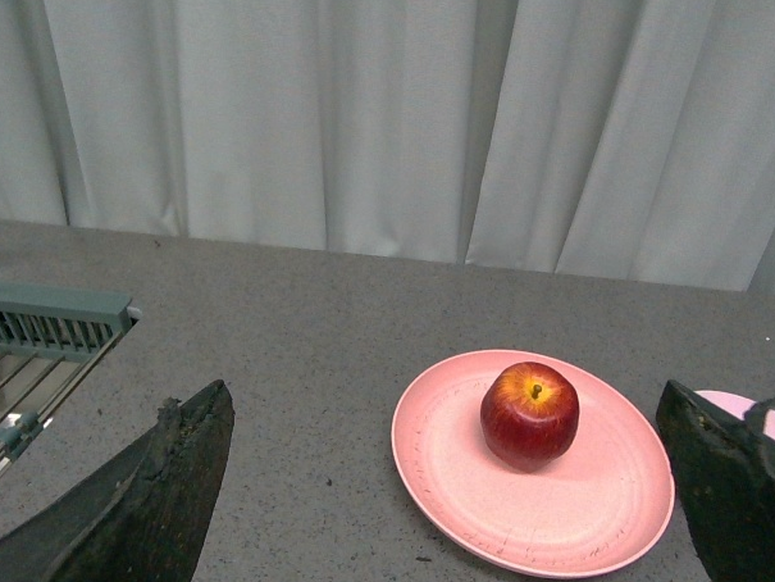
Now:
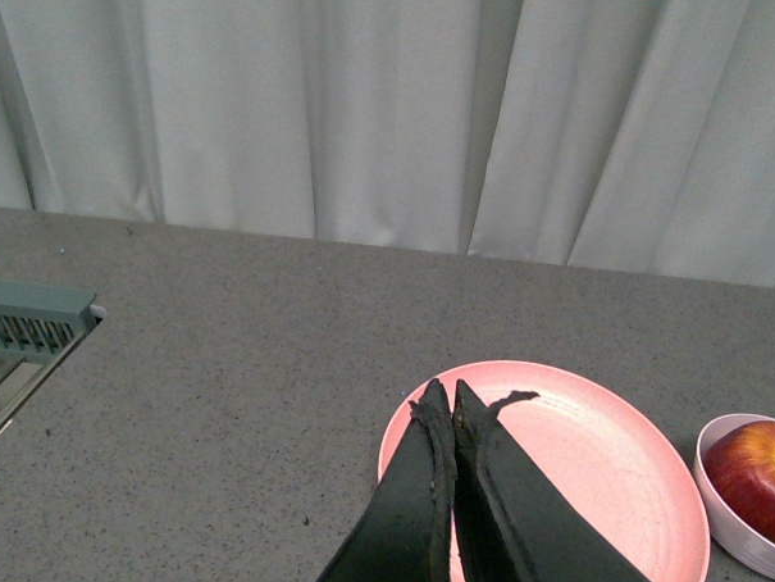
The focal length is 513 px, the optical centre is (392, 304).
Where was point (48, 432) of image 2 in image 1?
[99, 412]
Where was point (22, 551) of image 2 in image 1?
hidden
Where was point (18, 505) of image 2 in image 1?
[80, 470]
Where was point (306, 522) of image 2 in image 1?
[329, 483]
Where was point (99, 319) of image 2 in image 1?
[135, 320]
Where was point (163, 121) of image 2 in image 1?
[191, 144]
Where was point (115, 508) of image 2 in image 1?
hidden
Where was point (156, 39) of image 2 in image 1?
[189, 73]
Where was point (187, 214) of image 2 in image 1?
[209, 228]
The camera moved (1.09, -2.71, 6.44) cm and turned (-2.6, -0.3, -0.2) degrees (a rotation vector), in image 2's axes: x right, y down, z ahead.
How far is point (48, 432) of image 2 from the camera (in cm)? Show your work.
In image 1: (99, 412)
Lens distortion: small
Without the rotation = (99, 412) rotated by (2.6, 0.3, 0.2) degrees = (105, 387)
Disparity in x = 105 - 48 = 57 px
Pixels from centre = 105 - 392 = -287 px
Depth = (focal length · move right - pixels from centre · move ahead) / disparity = (513 · 1.09 - (-287) · 6.44) / 57 = (559.17 - (-1848.28)) / 57 = 2407.45 / 57 = 42.2 cm
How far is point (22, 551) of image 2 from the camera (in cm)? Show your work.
In image 1: hidden, so can't triangulate
Depth ≈ 33.6 cm
